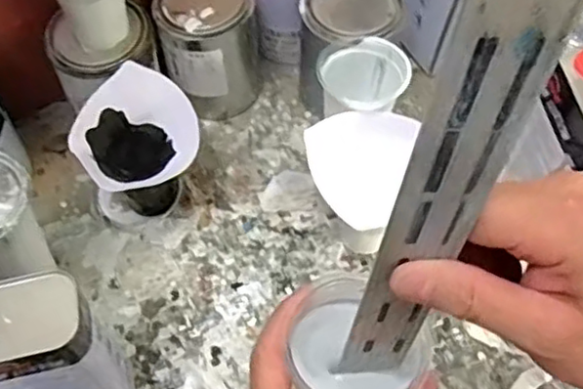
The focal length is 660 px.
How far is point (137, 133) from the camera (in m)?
0.624
